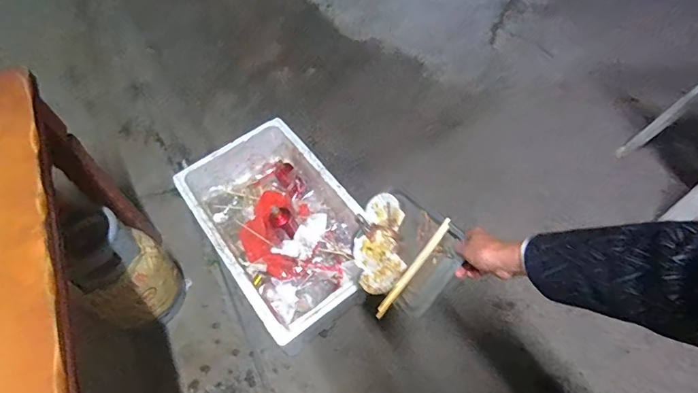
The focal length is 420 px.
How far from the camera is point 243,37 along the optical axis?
2281 millimetres

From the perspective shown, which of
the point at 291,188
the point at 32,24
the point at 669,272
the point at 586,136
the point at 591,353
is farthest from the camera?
the point at 32,24

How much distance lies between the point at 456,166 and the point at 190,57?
4.886ft

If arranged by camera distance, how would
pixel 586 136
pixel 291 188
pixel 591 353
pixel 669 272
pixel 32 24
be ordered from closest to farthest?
pixel 669 272
pixel 591 353
pixel 291 188
pixel 586 136
pixel 32 24

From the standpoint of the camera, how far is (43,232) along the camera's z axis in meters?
0.715

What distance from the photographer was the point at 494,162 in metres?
2.062

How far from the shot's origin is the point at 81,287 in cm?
118.6

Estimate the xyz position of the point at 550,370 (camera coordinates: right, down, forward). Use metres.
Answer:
(0.641, 0.554, 1.347)

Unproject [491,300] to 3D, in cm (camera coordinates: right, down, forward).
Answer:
(48.9, 35.9, 145.1)

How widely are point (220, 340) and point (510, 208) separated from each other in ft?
4.891

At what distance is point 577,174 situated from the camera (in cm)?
191.0

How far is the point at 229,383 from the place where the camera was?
4.336 ft

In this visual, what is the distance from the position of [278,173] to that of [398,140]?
73.8 centimetres

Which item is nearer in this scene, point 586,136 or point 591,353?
point 591,353

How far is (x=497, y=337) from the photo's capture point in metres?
1.416

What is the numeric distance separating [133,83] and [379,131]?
1.289m

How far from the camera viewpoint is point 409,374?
139.1 cm

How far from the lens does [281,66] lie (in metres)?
2.275

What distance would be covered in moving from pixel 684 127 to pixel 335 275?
1409mm

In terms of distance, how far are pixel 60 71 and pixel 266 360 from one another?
1755 millimetres

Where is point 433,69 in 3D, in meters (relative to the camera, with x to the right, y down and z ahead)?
(0.416, -0.627, 2.078)

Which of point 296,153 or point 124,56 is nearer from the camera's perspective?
point 296,153

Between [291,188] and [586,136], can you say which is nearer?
[291,188]
